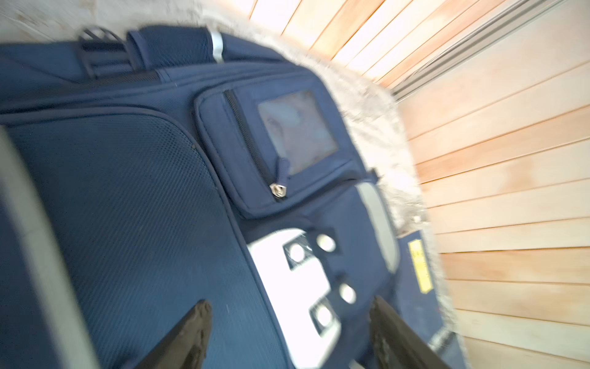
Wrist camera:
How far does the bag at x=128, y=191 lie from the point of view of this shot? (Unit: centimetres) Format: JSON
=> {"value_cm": 12.5}
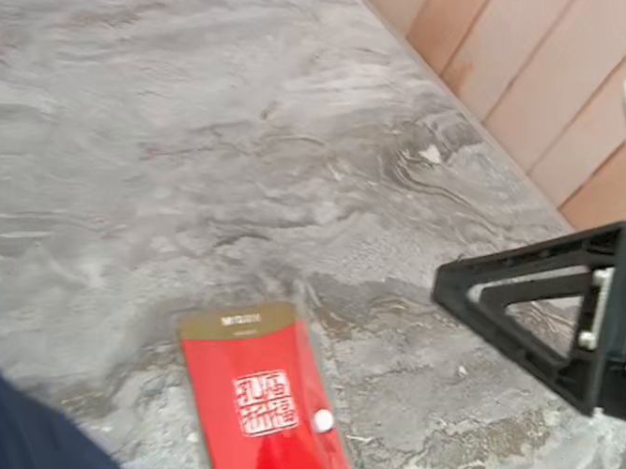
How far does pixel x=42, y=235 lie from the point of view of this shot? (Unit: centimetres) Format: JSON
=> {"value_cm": 40.8}
